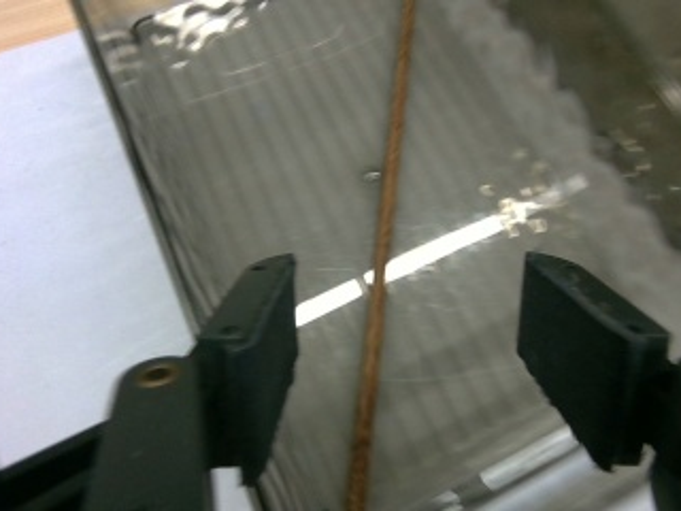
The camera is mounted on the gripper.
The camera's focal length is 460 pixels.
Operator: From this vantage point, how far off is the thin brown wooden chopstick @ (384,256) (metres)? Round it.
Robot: About 0.19 meters.
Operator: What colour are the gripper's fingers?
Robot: Black
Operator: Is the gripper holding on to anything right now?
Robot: No, its jaws are open
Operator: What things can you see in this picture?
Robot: A thin rod, a shiny clear ribbed surface, a white sheet, gripper fingers
